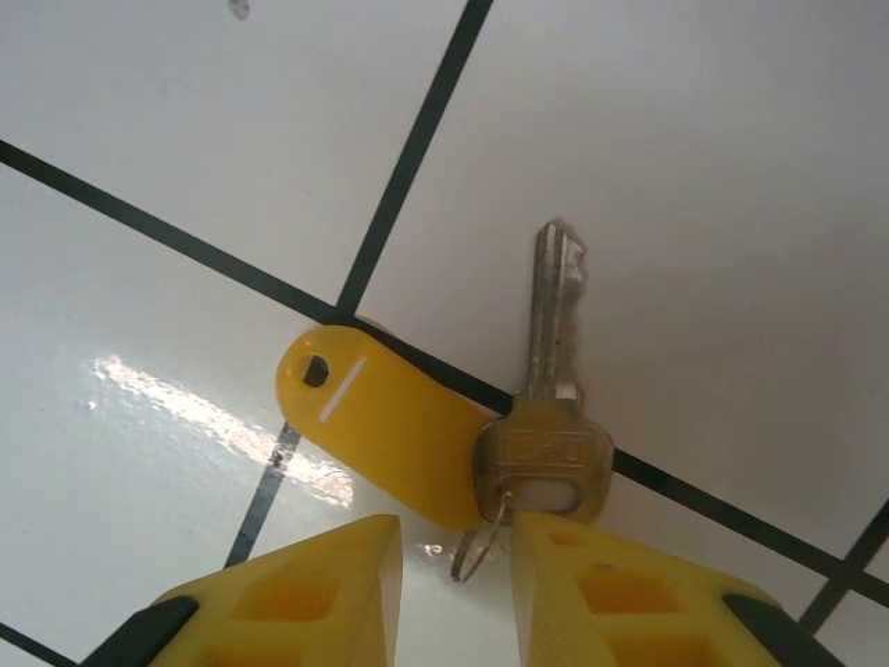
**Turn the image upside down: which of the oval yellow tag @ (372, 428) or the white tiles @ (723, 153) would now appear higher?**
The oval yellow tag.

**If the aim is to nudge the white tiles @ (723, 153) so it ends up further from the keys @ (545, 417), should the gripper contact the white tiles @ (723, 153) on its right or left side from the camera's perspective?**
Left.

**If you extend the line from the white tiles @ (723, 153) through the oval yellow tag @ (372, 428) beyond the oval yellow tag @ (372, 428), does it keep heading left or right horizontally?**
Left.

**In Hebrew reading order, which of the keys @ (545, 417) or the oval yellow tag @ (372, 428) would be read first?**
The keys.

